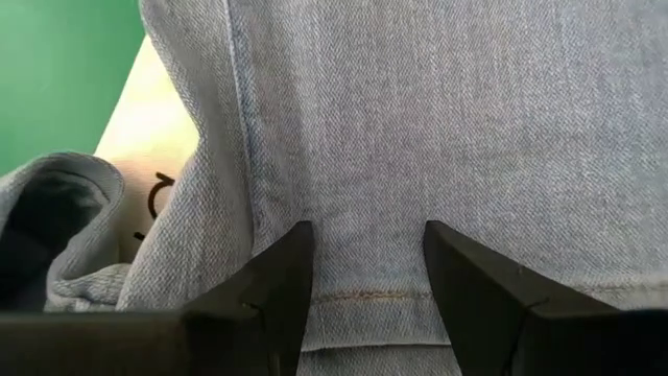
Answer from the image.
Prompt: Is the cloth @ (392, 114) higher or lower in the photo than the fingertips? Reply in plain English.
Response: The cloth @ (392, 114) is higher in the photo.

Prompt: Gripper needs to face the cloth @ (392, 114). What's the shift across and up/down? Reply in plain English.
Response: Jog 0.4 in right and 1.6 in up.

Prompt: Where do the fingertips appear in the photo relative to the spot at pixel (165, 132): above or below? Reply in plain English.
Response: The fingertips appear below the spot at pixel (165, 132) in the photo.

